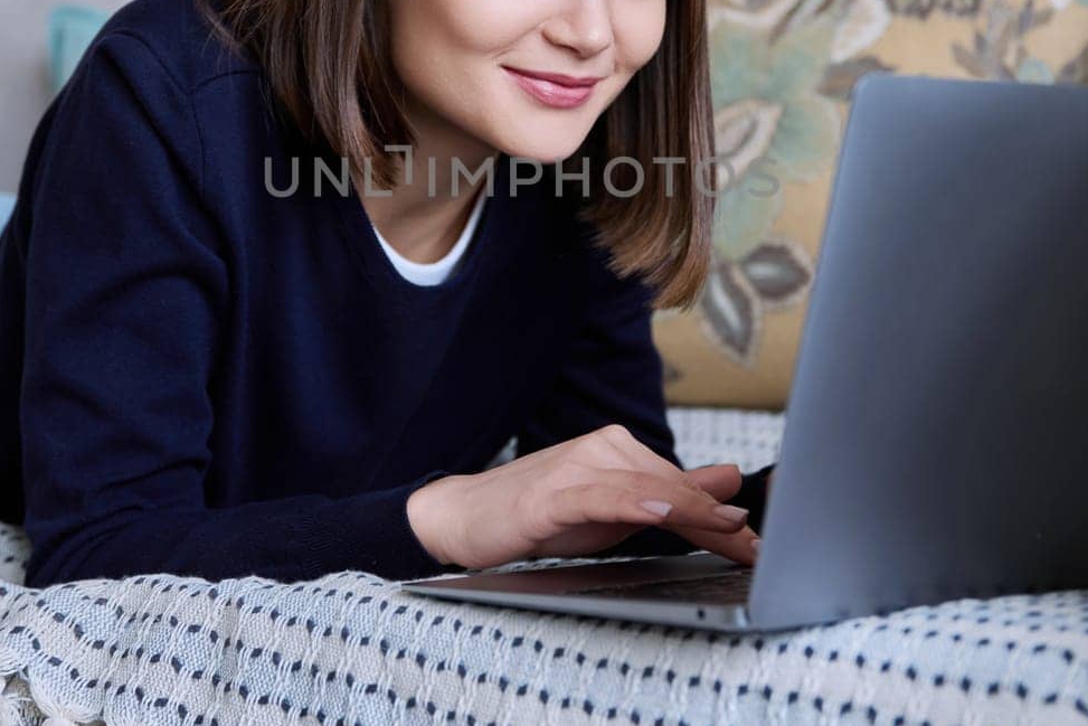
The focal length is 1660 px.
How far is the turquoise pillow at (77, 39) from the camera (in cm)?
170.6
